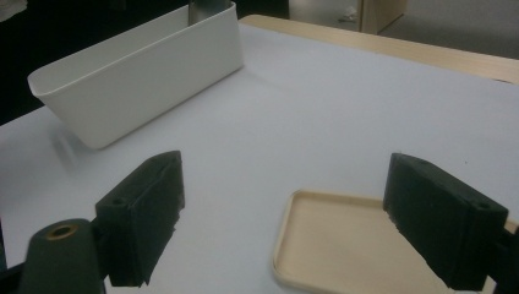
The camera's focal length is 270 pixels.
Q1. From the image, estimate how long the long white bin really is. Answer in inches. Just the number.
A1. 10.2

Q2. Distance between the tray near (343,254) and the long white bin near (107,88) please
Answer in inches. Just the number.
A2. 12.2

